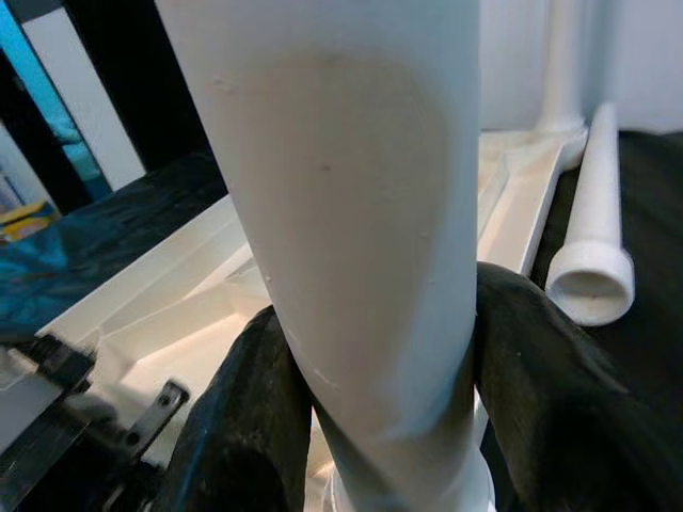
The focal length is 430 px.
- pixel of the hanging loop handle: no hanging loop handle in view
- the leg located at (353, 212) depth: 5.3 centimeters
